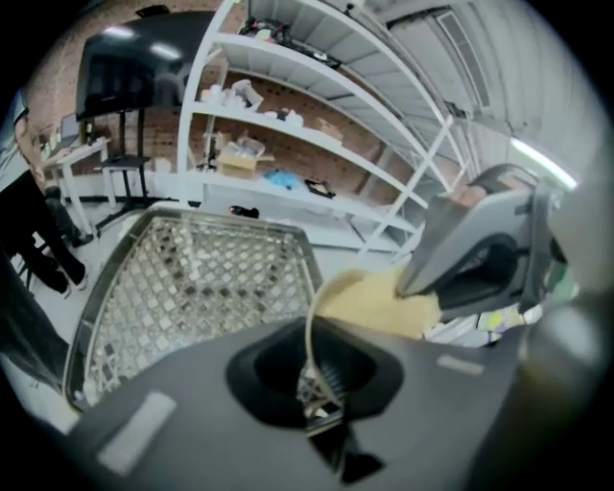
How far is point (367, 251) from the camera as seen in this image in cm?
190.9

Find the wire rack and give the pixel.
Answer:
(192, 288)

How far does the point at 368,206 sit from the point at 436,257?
1.720m

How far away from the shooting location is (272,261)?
1.376 ft

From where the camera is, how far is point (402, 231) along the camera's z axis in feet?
7.044

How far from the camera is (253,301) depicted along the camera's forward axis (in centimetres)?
30.7

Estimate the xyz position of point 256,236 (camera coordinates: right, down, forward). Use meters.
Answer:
(-0.171, -0.029, 0.468)

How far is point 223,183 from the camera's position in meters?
0.788

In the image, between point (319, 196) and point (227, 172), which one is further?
point (319, 196)

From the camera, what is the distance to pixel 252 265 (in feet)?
1.248

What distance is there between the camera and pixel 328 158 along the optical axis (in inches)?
57.10

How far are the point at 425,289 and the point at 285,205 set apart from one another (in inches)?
64.69

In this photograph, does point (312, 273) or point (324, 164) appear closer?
point (312, 273)

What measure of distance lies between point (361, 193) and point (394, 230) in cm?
102.6

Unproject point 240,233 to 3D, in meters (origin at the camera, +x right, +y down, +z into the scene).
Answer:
(-0.221, -0.038, 0.447)

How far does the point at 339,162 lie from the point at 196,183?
4.997 feet

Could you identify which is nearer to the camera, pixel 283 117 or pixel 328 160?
pixel 283 117

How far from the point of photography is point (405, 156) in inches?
60.93
